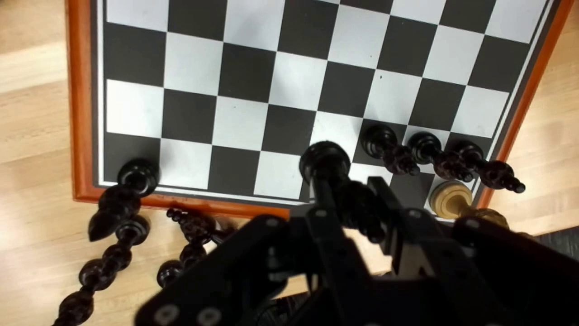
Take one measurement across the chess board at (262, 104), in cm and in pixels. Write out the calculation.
True size ≈ 34.5 cm
Edge pixels: (92, 104), (519, 104)
Size in pixels = 519 - 92 = 427 px
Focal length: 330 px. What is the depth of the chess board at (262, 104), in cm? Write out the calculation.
Distance from the camera = focal length × true size / size in pixels = 330 × 34.5 / 427 = 26.7 cm
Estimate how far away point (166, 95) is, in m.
0.252
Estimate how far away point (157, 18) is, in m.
0.233
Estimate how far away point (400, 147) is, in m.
0.234
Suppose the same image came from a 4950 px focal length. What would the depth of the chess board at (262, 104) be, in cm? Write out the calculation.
Distance from the camera = focal length × true size / size in pixels = 4950 × 34.5 / 427 = 399.9 cm
